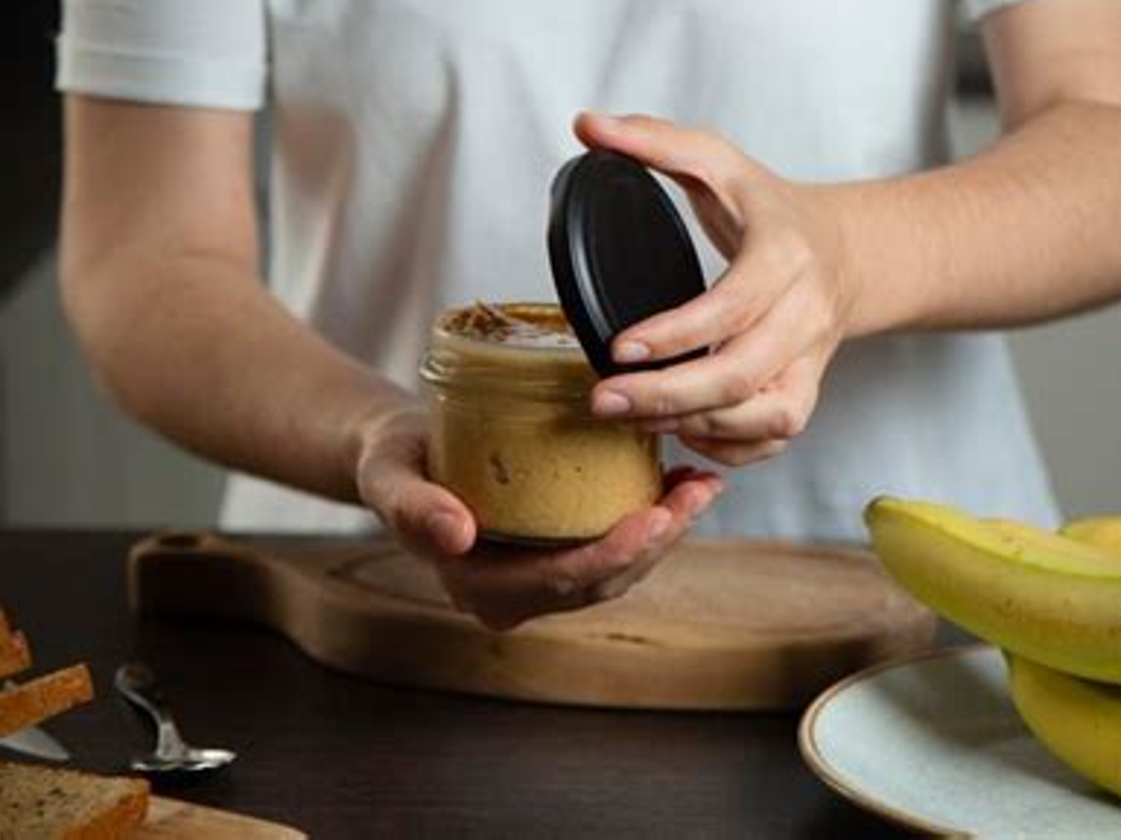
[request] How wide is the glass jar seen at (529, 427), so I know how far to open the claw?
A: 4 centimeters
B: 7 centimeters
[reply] B: 7 centimeters
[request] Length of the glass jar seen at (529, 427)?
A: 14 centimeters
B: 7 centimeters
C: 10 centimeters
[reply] C: 10 centimeters
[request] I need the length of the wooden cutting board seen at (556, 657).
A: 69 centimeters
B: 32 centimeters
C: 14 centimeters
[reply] B: 32 centimeters
